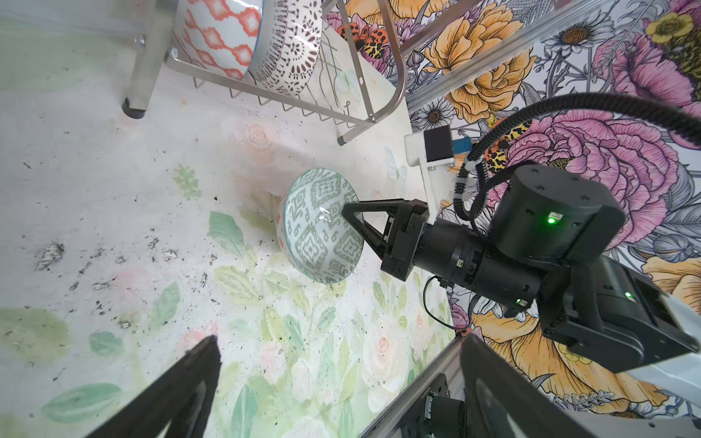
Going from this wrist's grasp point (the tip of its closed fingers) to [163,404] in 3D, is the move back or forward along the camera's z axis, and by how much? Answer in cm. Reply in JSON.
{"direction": "back", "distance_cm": 2.9}

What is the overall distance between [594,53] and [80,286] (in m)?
0.983

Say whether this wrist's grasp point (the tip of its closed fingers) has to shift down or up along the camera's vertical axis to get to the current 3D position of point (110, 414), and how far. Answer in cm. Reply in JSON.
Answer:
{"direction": "down", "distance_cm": 8.3}

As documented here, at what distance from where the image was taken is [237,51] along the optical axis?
0.641ft

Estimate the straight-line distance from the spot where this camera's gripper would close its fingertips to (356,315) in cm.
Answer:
31.4

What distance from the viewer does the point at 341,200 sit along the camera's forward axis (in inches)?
12.15

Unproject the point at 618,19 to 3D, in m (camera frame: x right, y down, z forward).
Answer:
(0.641, -0.413, 0.567)

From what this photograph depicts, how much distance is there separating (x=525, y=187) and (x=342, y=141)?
327 millimetres

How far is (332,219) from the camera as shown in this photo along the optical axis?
0.315 metres

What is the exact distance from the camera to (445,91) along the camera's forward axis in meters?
0.802

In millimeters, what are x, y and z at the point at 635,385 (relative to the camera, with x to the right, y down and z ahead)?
(618, 343, 518)

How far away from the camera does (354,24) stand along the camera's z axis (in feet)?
1.914

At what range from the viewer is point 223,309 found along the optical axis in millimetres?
244

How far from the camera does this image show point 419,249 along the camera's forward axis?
0.255 m

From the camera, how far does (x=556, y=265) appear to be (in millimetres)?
198

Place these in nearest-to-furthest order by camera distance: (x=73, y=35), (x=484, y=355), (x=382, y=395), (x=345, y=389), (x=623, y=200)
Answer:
(x=484, y=355) < (x=73, y=35) < (x=345, y=389) < (x=382, y=395) < (x=623, y=200)

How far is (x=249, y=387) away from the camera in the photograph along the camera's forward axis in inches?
9.65

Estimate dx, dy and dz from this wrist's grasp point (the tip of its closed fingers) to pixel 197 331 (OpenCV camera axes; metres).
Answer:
(-0.130, 0.051, 0.129)

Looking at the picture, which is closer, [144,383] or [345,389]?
[144,383]

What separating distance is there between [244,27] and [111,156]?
0.489 ft

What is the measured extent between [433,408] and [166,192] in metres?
0.522

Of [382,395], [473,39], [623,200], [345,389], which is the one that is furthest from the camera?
[473,39]

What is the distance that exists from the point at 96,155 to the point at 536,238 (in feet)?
1.153

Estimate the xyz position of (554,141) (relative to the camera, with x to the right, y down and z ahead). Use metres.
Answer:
(0.543, -0.167, 0.627)

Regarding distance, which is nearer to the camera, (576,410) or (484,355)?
(484,355)

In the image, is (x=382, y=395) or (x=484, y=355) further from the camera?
(x=382, y=395)

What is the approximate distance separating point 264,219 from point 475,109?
74.2cm
